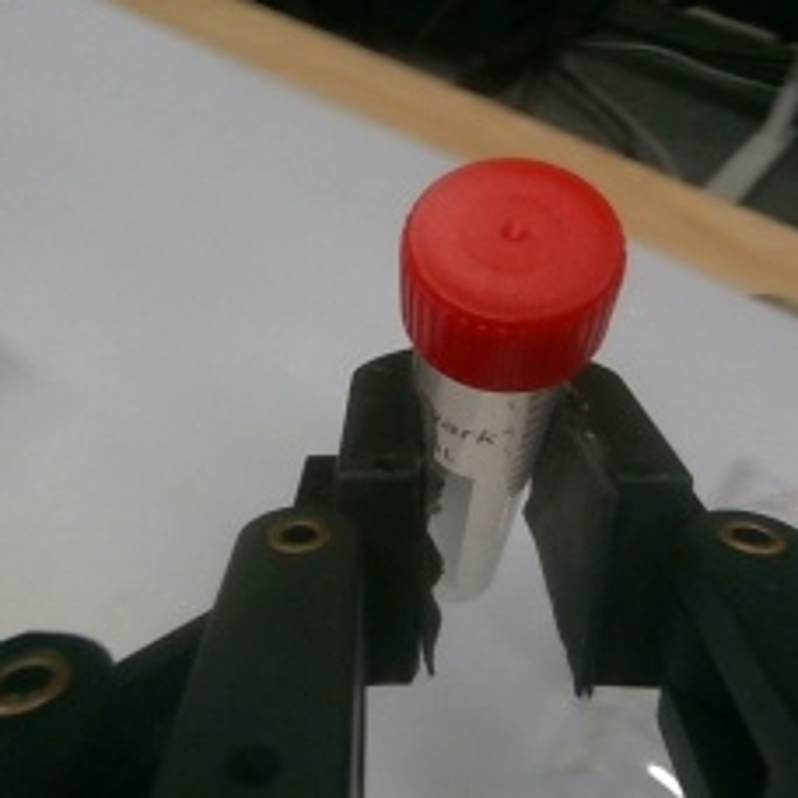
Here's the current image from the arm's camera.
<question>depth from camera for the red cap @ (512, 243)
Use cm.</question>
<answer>6.8 centimeters from the camera.</answer>
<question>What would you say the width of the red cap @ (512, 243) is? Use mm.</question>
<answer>About 19 millimeters across.</answer>
